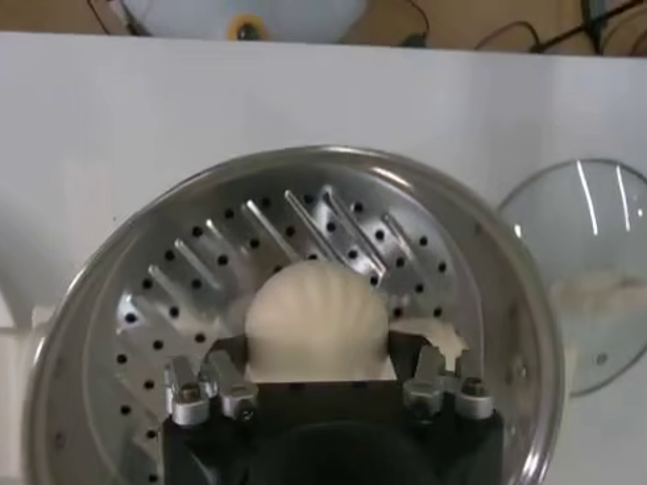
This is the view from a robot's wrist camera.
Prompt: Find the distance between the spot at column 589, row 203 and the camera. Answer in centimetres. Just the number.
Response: 52

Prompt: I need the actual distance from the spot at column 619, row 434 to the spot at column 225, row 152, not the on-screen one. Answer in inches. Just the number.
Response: 24

